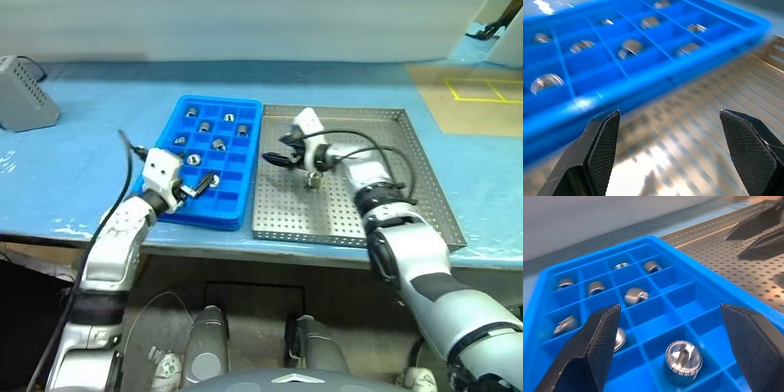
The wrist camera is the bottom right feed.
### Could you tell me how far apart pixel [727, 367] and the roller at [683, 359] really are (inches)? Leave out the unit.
1.6

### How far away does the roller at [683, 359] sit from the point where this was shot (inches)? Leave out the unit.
6.0

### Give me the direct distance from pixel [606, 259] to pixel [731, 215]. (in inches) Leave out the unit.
15.2

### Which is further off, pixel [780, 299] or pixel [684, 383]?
pixel [780, 299]

